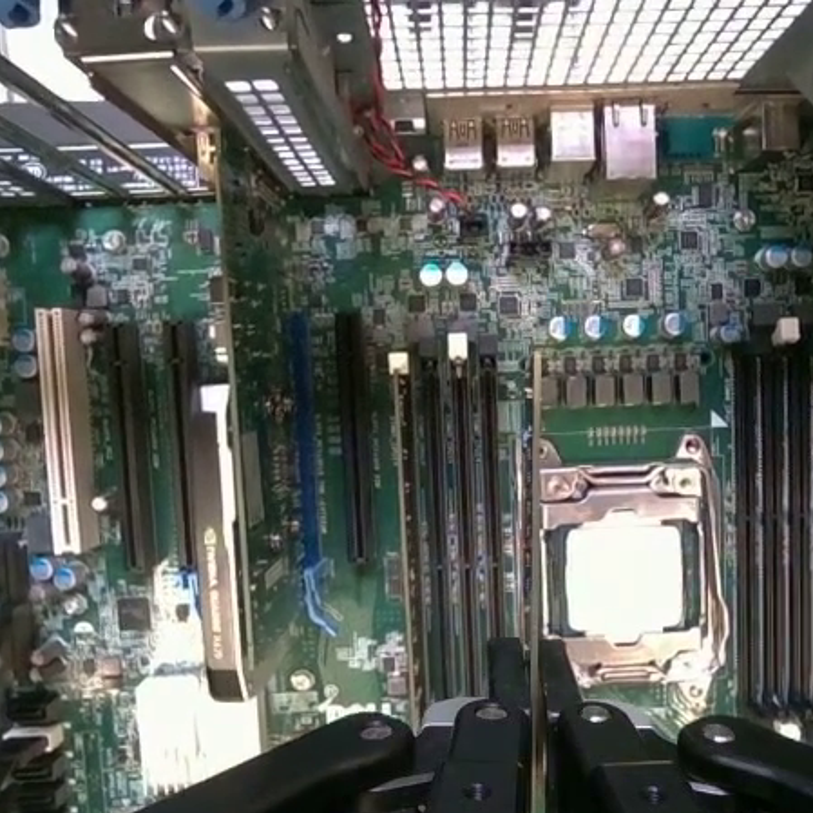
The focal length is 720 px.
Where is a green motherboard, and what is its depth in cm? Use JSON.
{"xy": [267, 325], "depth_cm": 22.0}
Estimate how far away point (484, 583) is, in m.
0.265
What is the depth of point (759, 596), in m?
0.271
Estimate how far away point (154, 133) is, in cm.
18.6
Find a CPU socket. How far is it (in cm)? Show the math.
Position in the image: (629, 542)
Edges: (625, 466), (639, 681)
Size in pixels = √((639 − 625)² + (681 − 466)²) = 215 px
Actual size ≈ 8.1 cm
Depth = focal length × actual size / size in pixels = 720 × 8.1 / 215 = 27.1 cm
